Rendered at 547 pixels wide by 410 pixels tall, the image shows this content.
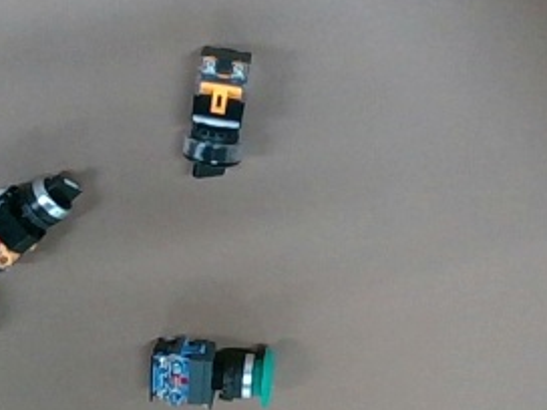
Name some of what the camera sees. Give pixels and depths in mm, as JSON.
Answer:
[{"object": "green push buttons", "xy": [210, 374], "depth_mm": 507}]

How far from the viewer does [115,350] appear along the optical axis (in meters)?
0.532

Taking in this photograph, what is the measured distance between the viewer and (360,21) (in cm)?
46.3

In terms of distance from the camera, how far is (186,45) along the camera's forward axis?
46.8 cm

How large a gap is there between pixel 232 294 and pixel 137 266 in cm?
6.4

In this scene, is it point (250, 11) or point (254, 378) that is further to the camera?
point (254, 378)

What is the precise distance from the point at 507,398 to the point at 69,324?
30.4 cm

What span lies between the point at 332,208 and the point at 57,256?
18.1 cm

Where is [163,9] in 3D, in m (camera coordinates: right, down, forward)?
(-0.065, -0.117, 0.461)

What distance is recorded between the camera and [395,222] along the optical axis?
0.503 meters

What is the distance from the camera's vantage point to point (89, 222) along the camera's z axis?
0.503m

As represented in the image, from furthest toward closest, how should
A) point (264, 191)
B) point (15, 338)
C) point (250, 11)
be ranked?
point (15, 338) > point (264, 191) > point (250, 11)

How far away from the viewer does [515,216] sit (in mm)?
502

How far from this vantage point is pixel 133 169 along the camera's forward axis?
492 mm

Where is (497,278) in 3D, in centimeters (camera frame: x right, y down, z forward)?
(14.9, 4.8, 51.5)

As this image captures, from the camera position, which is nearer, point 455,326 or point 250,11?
point 250,11

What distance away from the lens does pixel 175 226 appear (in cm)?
50.4

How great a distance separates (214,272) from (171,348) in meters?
0.057
